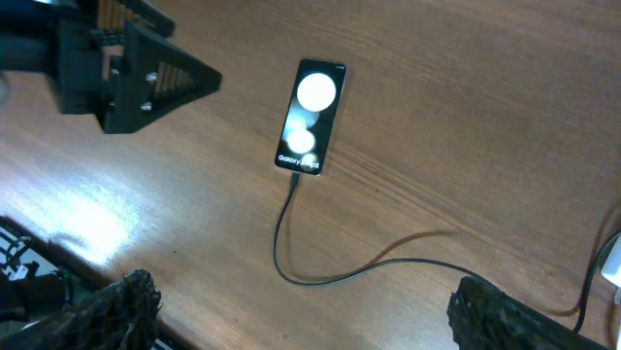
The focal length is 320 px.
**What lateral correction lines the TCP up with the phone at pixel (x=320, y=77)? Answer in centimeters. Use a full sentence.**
The left-right offset of the phone with respect to the end effector is 1.6 cm to the right.

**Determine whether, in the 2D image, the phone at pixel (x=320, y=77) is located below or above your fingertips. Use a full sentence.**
In the 2D image, the phone at pixel (x=320, y=77) is above the fingertips.

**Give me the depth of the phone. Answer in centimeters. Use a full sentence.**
In this image, the depth of the phone is roughly 46.0 cm.

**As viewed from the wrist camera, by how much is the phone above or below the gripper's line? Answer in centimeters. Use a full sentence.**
To line the gripper up with the phone in its own frame, it must move 0.9 cm up.

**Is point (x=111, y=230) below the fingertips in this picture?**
No.

